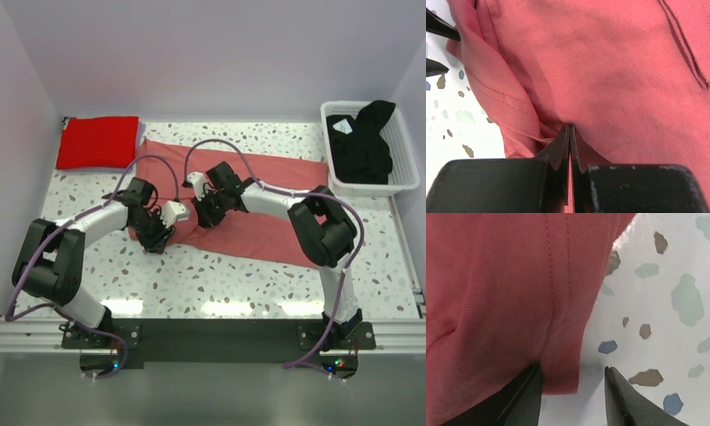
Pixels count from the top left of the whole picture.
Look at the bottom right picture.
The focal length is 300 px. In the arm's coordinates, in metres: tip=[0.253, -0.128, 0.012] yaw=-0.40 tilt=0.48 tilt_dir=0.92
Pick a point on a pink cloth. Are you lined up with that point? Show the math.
Pink cloth: at (452, 250)
Where the gripper would land: (572, 371)
Error right in the image ≈ -0.047 m
Error up in the image ≈ 0.058 m
Image right, in the arm's axes = (cos(yaw), sin(yaw)) = (cos(-0.40), sin(-0.40)) = (0.921, -0.389)
Image up, in the arm's axes = (-sin(yaw), cos(yaw)) = (0.389, 0.921)
Move = error right × image right + error up × image up = -0.047 × (0.921, -0.389) + 0.058 × (0.389, 0.921) = (-0.021, 0.072) m
Target = tip + move = (0.253, -0.128) + (-0.021, 0.072) = (0.232, -0.056) m
Length of the move = √((-0.021)² + 0.072²) = 0.075 m
Lined up (within 0.02 m)? 0.075 ≥ 0.02, so no
